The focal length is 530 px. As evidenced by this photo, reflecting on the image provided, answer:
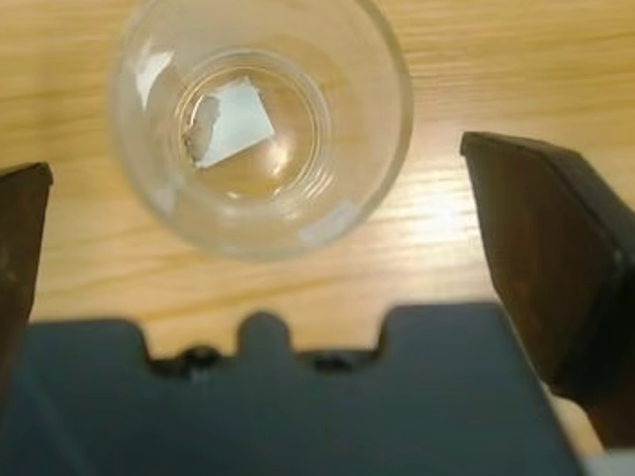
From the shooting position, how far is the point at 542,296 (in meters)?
0.10

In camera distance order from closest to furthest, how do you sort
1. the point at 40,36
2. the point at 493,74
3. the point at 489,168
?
1. the point at 489,168
2. the point at 40,36
3. the point at 493,74

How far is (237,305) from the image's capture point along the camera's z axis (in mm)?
211

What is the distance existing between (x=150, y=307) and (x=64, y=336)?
14.8cm

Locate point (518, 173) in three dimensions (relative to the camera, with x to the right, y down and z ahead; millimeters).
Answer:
(39, -13, 109)

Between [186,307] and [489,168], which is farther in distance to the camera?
[186,307]

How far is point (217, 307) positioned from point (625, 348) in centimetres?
14.8

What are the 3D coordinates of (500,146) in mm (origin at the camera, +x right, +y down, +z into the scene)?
(37, -19, 115)

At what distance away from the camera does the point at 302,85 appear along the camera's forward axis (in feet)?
0.68

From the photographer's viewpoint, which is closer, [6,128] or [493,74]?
[6,128]

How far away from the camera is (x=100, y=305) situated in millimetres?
201

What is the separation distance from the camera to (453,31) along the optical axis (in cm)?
21.5

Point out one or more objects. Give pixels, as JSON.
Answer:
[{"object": "clear tumbler", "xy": [258, 101]}]

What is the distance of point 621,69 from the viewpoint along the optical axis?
0.23 m

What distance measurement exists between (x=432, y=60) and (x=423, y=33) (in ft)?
0.04

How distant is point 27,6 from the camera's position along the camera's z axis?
18.3 centimetres

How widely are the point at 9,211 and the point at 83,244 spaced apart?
9.9cm

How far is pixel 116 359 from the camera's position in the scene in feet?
0.20
